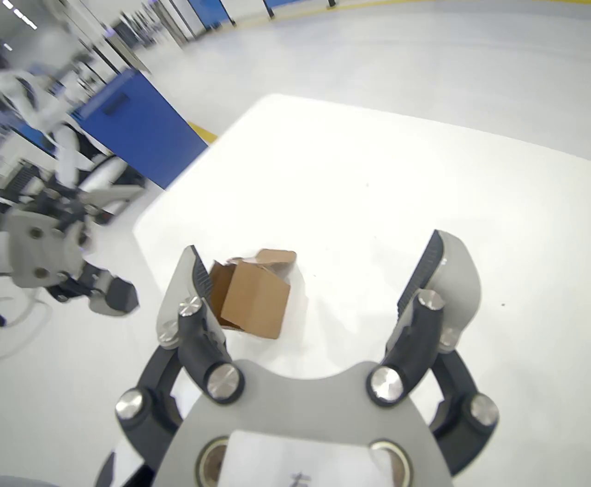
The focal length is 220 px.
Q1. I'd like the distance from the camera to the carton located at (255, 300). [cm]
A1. Looks like 27.9 cm.

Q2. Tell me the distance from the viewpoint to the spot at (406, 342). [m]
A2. The spot at (406, 342) sits about 0.065 m away.

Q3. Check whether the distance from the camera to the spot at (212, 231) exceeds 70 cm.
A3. No.

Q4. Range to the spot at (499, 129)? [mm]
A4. Estimated at 1123 mm.

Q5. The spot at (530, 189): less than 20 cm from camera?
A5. No.

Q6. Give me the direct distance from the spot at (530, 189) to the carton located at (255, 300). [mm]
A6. Estimated: 397 mm.

